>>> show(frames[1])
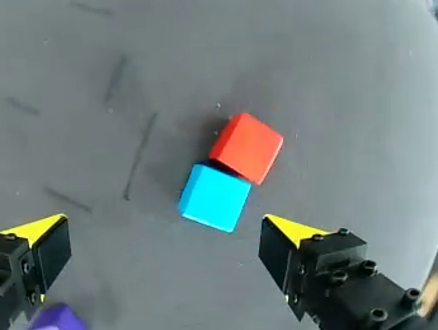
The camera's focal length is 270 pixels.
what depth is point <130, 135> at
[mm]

162 millimeters

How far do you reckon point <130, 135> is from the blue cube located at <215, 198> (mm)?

67 millimeters

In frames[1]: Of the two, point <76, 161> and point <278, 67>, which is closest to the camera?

point <76, 161>

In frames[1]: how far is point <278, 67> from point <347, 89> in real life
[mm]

65 millimeters

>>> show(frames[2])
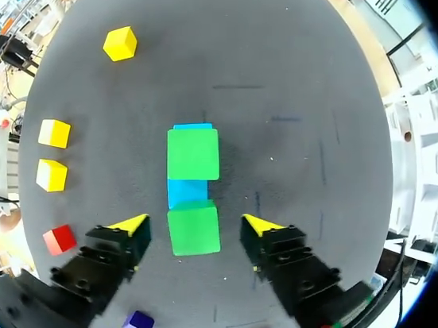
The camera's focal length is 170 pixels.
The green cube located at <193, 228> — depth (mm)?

94 millimeters

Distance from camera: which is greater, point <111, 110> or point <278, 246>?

point <111, 110>

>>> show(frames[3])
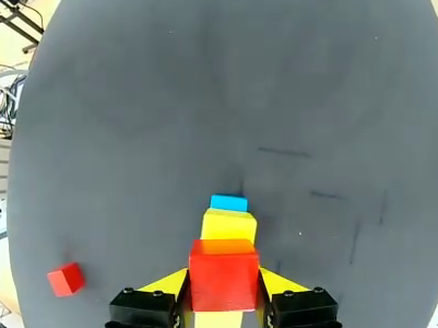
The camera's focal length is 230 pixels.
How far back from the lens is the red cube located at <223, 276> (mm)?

92 millimeters

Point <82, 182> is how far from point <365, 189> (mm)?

307 millimeters

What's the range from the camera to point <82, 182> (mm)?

225 millimeters

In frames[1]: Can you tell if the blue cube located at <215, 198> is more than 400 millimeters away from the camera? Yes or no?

no

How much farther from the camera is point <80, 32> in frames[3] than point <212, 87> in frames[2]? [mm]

85 millimeters

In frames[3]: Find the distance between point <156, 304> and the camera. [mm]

64 millimeters

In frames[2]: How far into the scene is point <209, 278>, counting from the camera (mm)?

148 millimeters

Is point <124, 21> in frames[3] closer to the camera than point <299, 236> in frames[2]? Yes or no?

no

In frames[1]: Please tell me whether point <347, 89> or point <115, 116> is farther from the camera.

point <347, 89>

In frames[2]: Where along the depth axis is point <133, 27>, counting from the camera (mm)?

157 millimeters

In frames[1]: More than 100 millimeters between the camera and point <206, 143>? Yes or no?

yes

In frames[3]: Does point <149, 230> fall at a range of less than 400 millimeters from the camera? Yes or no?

yes

